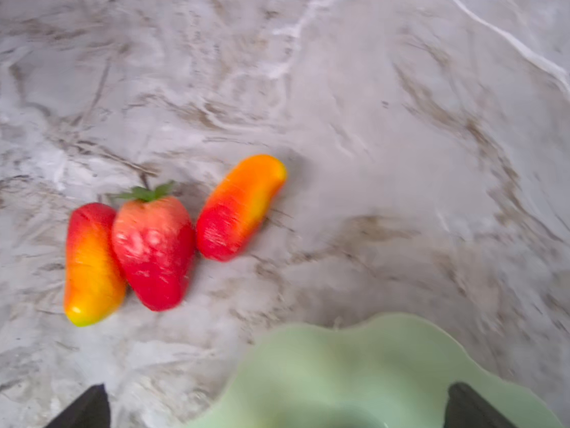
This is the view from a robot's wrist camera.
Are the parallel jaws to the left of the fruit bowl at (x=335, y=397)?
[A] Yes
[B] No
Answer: [A]
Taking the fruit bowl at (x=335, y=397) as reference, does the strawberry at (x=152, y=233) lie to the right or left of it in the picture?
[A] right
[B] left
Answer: [B]
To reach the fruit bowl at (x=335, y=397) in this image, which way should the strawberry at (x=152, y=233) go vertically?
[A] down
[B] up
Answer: [A]
